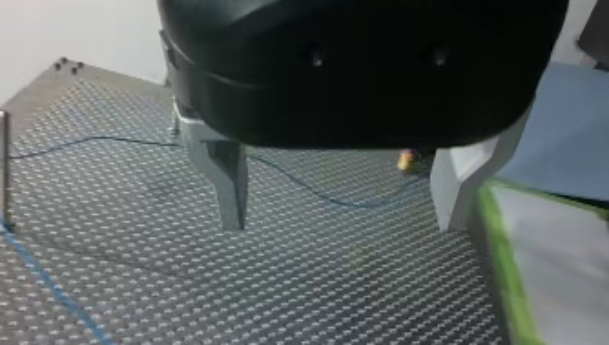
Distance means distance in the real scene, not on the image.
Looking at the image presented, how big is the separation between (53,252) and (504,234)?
2.313 ft

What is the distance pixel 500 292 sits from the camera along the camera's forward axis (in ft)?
2.650

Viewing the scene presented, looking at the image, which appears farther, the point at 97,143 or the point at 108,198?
the point at 97,143

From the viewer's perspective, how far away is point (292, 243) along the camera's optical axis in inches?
30.26

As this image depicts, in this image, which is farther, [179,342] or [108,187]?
[108,187]

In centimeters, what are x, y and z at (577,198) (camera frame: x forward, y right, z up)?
(114.4, 56.0, -5.3)

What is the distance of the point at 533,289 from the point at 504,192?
0.929 feet

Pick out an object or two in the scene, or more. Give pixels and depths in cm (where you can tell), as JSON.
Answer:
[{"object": "upright post", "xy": [0, 167], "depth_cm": 59.8}, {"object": "thin blue cable", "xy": [332, 201]}]

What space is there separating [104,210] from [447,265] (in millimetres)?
495

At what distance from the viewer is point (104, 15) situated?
4.822 feet

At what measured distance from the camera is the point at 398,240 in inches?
33.40

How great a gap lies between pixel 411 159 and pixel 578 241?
333 millimetres

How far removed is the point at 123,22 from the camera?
4.848 ft

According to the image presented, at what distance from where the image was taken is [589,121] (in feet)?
4.100

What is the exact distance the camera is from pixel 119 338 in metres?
0.565

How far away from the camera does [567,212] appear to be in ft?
3.581

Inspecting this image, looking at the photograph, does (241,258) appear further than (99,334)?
Yes

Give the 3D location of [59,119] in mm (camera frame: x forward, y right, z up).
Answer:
(866, -382, 82)
